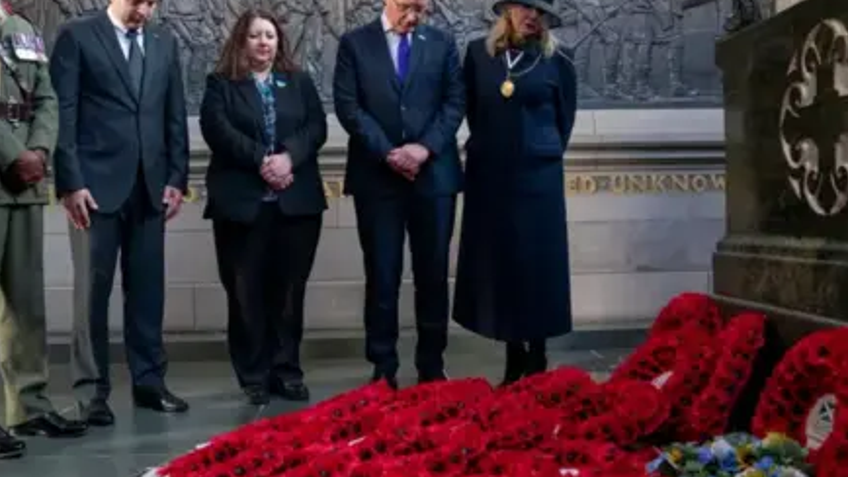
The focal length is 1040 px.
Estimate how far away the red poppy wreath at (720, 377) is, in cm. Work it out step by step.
Edge pixels: (747, 312), (689, 440)
Physical size: about 37.2 cm
Apparent size = sqrt((747 - 689)^2 + (440 - 312)^2) = 141 px
Depth = focal length * physical size / apparent size = 1040 * 37.2 / 141 = 274.4 cm
